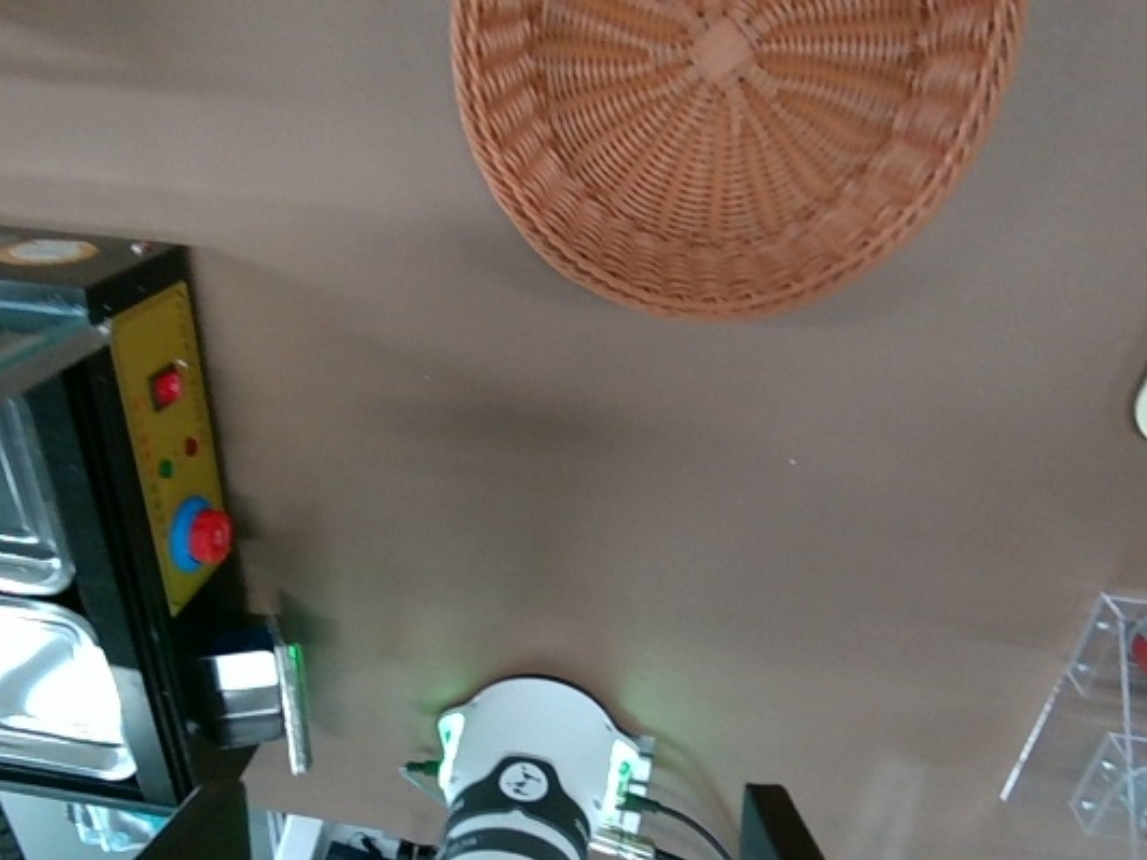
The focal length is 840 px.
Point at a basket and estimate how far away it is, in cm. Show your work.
Location: (731, 130)
Opposite edges: (477, 159), (971, 159)
Size in pixels = 971 − 477 = 494 px
Physical size ≈ 27.4 cm
Distance = focal length × physical size / size in pixels = 840 × 27.4 / 494 = 46.6 cm
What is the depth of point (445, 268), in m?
0.58
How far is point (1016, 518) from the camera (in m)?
0.61
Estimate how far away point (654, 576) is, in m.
0.69
